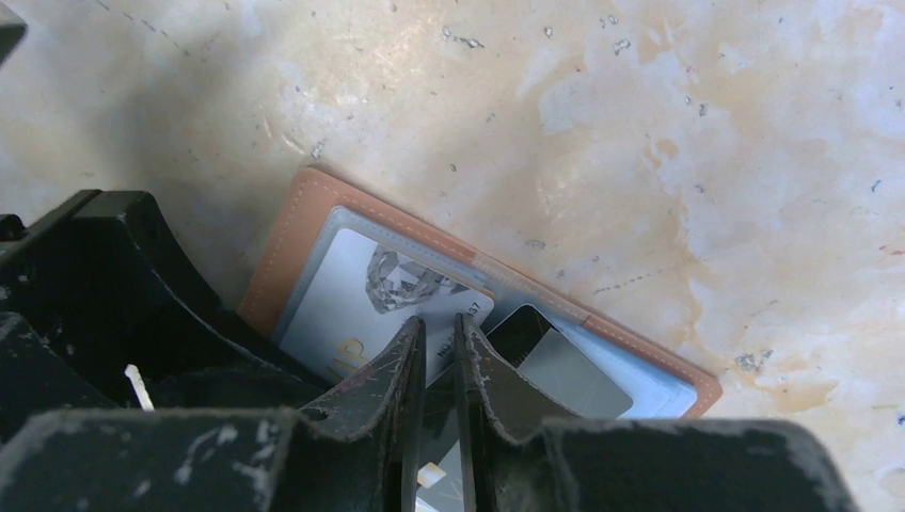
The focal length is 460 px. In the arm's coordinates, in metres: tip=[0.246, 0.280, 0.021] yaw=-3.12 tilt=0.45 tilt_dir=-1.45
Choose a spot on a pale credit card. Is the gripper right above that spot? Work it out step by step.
Pale credit card: at (371, 288)
Going straight down, the gripper lands at: (440, 322)
Offset right in the picture ≈ -0.022 m
Offset up in the picture ≈ 0.012 m
Picture right, in the arm's axes = (cos(yaw), sin(yaw)) = (cos(-3.12), sin(-3.12)) = (-1.000, -0.022)
Picture up, in the arm's axes = (-sin(yaw), cos(yaw)) = (0.022, -1.000)
Move = offset right × picture right + offset up × picture up = -0.022 × (-1.000, -0.022) + 0.012 × (0.022, -1.000) = (0.022, -0.012) m
Goal = tip + move = (0.246, 0.280) + (0.022, -0.012) = (0.268, 0.268) m
Length of the move = √(0.022² + (-0.012)²) = 0.025 m
Lined up (within 0.02 m)? 0.025 ≥ 0.02, so no
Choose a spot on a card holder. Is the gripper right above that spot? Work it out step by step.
Card holder: at (318, 192)
Going straight down, the gripper lands at: (440, 322)
Offset right in the picture ≈ -0.037 m
Offset up in the picture ≈ 0.041 m
Picture right, in the arm's axes = (cos(yaw), sin(yaw)) = (cos(-3.12), sin(-3.12)) = (-1.000, -0.022)
Picture up, in the arm's axes = (-sin(yaw), cos(yaw)) = (0.022, -1.000)
Move = offset right × picture right + offset up × picture up = -0.037 × (-1.000, -0.022) + 0.041 × (0.022, -1.000) = (0.038, -0.040) m
Goal = tip + move = (0.246, 0.280) + (0.038, -0.040) = (0.284, 0.240) m
Length of the move = √(0.038² + (-0.040)²) = 0.055 m
Lined up (within 0.02 m)? 0.055 ≥ 0.02, so no
